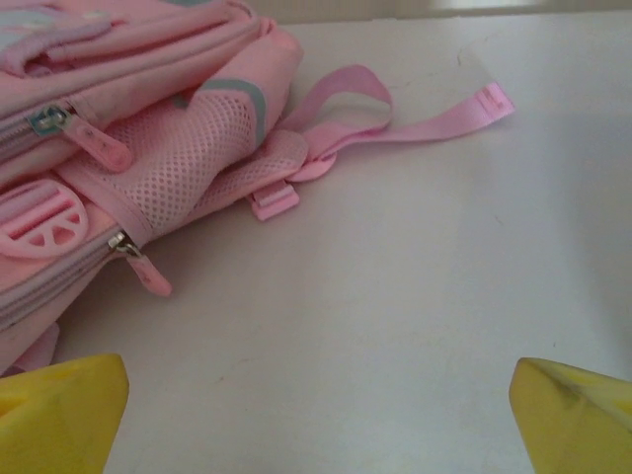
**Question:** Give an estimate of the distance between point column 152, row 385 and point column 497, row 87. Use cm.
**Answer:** approx. 25.3 cm

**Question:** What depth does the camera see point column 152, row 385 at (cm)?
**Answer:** approx. 17.0 cm

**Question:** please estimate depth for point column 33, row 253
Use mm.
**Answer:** approx. 145 mm

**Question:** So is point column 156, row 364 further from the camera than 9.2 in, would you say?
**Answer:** no

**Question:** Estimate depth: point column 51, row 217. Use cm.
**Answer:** approx. 15.6 cm

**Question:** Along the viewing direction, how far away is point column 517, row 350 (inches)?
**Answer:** approx. 6.2 in

